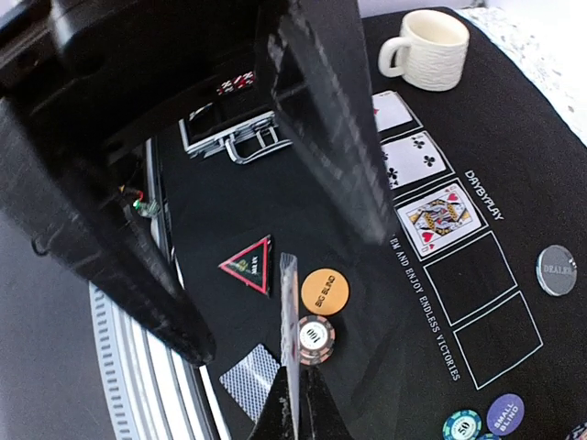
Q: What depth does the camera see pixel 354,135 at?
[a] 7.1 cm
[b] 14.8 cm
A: [a] 7.1 cm
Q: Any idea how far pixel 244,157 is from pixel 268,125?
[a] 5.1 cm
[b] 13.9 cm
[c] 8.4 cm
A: [a] 5.1 cm
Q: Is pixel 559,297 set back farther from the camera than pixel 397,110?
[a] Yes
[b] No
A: [b] No
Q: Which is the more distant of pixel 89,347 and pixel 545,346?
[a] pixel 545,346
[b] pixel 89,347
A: [b] pixel 89,347
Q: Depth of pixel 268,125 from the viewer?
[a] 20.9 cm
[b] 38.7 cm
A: [b] 38.7 cm
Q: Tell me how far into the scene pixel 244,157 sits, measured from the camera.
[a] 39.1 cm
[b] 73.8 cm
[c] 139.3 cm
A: [a] 39.1 cm
